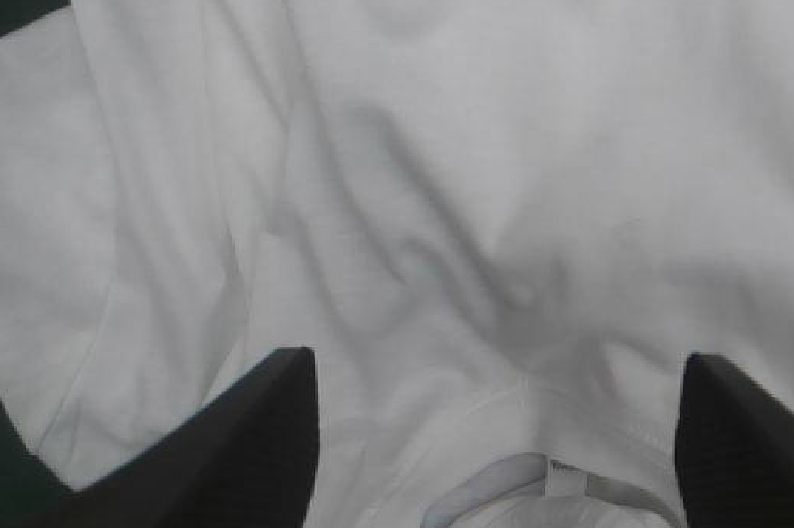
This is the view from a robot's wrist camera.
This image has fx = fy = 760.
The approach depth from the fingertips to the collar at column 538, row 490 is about 8.5 centimetres.
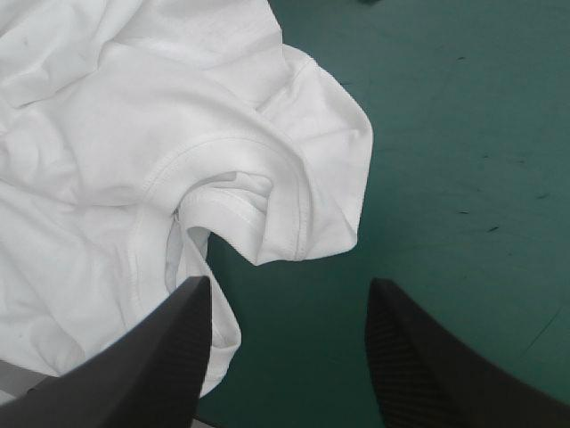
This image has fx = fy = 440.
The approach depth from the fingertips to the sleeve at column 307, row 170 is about 12.9 centimetres.
